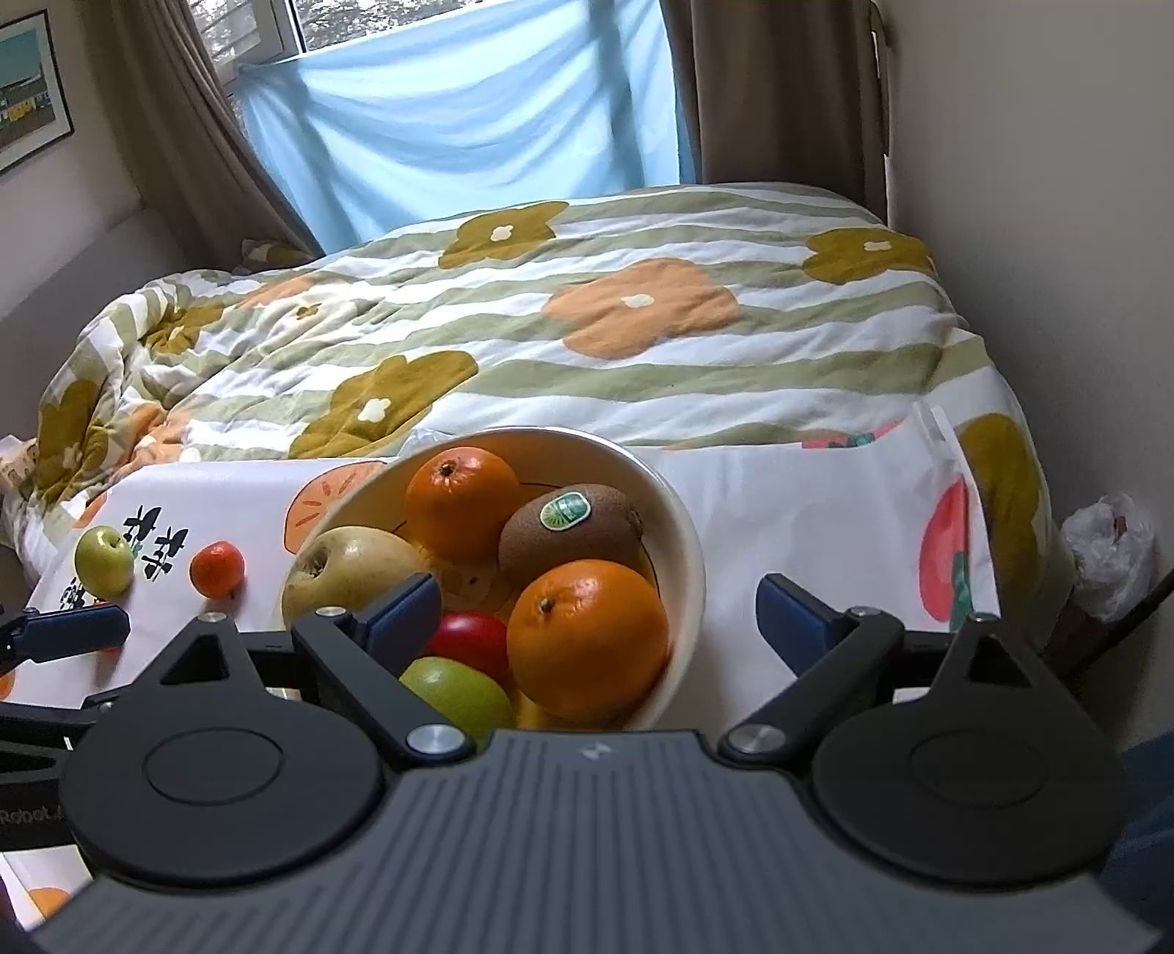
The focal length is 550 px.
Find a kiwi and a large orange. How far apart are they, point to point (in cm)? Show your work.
Kiwi: at (536, 541), depth ≈ 22.5 cm
Large orange: at (588, 627), depth ≈ 17.6 cm
Offset across the image ≈ 3.1 cm
Depth offset = 22.5 - 17.6 = 4.9 cm
Distance = √(offset across the image² + depth offset²) = √(3.1² + 4.9²) = 5.8 cm
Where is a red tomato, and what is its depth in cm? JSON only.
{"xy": [467, 637], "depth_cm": 20.2}
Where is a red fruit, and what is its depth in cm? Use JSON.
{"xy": [218, 568], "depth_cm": 26.9}
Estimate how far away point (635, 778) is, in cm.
5.1
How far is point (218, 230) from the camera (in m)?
1.424
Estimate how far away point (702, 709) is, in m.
0.197
